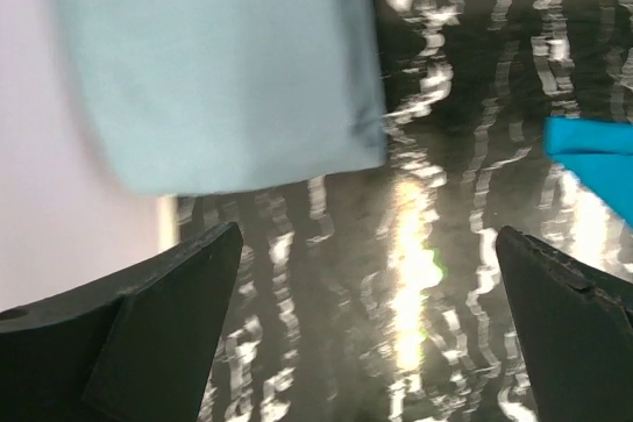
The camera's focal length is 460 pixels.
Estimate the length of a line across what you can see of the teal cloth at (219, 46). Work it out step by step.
Actual size: about 24.9 cm
Opposite edges: (71, 66), (373, 27)
Apparent size = sqrt((373 - 71)^2 + (66 - 27)^2) = 305 px
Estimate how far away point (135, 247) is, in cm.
44.3
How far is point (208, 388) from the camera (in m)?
0.44
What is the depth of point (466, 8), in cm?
34.2
